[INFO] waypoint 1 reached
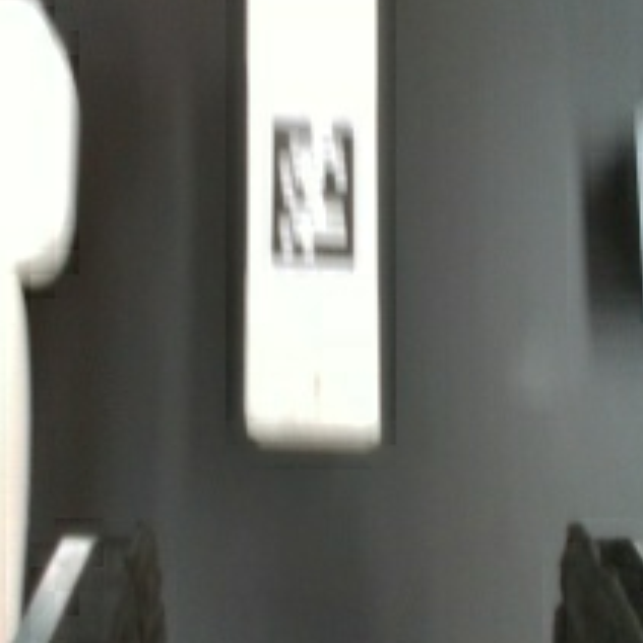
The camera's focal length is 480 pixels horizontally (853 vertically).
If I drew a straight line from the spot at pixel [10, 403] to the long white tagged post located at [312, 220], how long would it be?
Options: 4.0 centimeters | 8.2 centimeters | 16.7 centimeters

8.2 centimeters

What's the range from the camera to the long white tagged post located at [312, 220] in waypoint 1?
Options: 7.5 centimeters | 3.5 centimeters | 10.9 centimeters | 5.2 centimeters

10.9 centimeters

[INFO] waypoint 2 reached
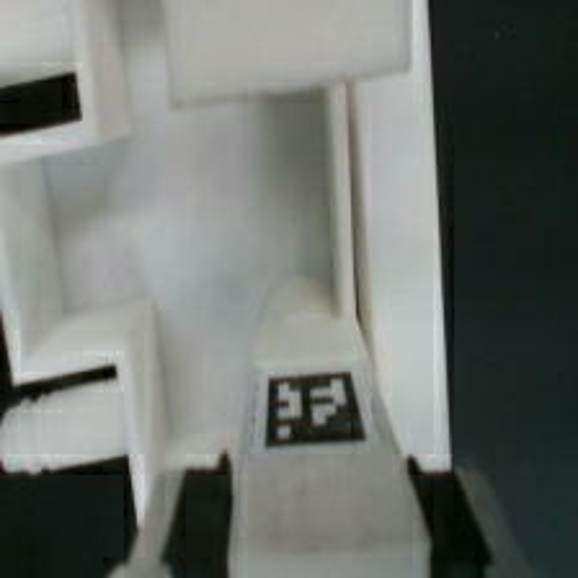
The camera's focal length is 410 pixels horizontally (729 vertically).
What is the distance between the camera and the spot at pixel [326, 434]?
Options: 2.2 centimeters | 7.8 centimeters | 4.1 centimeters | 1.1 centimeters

7.8 centimeters

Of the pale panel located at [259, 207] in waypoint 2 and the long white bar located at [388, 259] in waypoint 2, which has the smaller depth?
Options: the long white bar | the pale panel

the long white bar

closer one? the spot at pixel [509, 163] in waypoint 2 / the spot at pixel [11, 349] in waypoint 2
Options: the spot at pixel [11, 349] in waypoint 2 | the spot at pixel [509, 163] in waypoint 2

the spot at pixel [11, 349] in waypoint 2

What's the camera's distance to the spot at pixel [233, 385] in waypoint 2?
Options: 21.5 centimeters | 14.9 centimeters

14.9 centimeters

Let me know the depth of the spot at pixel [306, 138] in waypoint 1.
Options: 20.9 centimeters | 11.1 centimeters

11.1 centimeters

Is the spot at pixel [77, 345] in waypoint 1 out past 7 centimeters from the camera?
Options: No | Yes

Yes

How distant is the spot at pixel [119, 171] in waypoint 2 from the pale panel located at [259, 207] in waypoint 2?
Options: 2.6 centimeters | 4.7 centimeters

4.7 centimeters

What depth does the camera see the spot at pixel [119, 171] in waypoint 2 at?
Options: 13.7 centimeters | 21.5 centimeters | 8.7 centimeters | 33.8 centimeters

13.7 centimeters

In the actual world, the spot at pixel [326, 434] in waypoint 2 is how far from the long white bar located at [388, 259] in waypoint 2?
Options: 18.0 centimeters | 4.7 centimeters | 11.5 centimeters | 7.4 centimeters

4.7 centimeters

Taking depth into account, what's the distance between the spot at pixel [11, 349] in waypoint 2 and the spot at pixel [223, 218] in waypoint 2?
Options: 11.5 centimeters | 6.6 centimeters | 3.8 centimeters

6.6 centimeters

